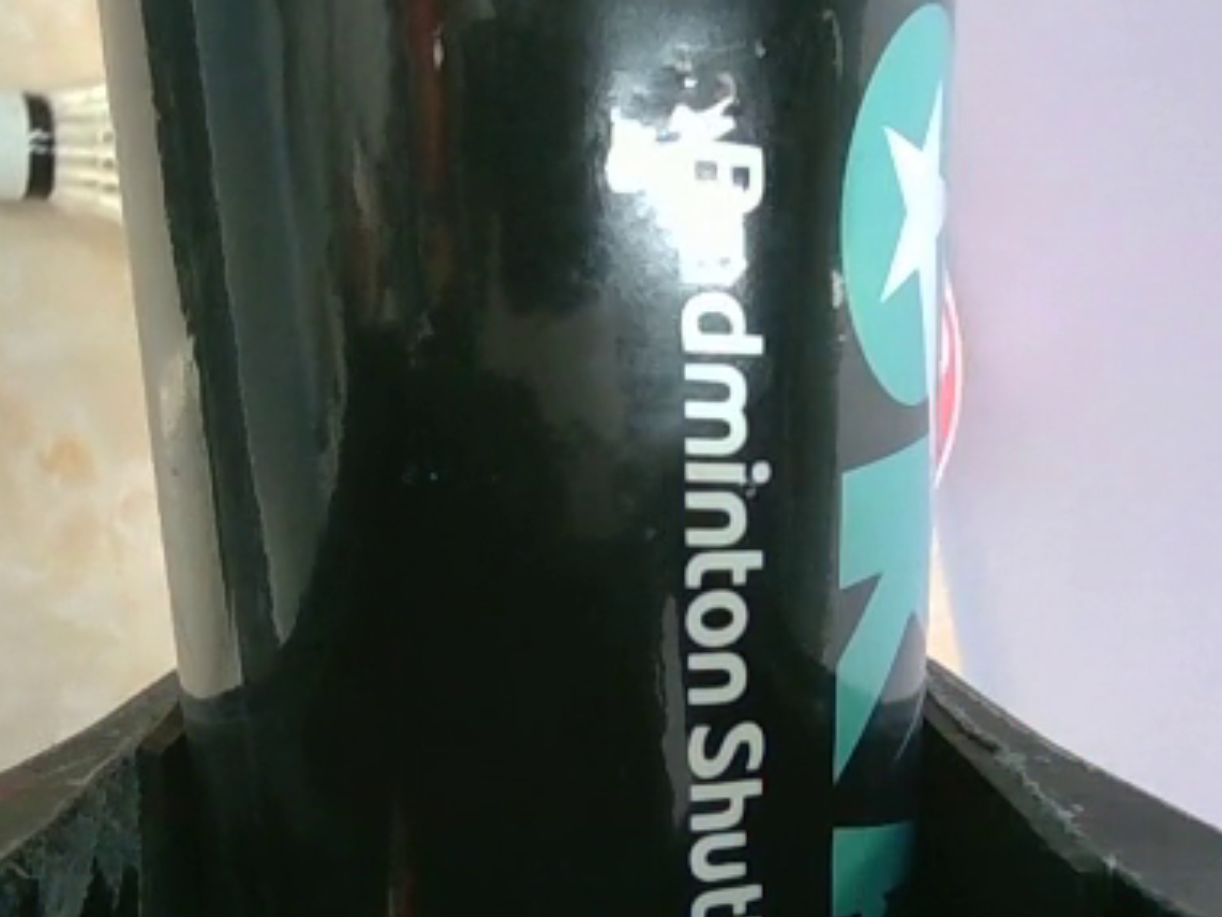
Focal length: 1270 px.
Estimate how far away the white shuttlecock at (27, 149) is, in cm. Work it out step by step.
Physical span ≈ 2.7 cm
Opposite edges: (24, 92), (30, 201)
Apparent span = √((30 - 24)² + (201 - 92)²) = 109 px
Distance = focal length × physical span / apparent span = 1270 × 2.7 / 109 = 31.5 cm
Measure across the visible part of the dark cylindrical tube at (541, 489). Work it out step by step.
Physical span ≈ 5.8 cm
Opposite edges: (162, 489), (927, 489)
Apparent span = 927 - 162 = 765 px
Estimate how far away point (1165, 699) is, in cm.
65.9
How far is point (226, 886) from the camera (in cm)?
10.1
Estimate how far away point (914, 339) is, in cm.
9.3
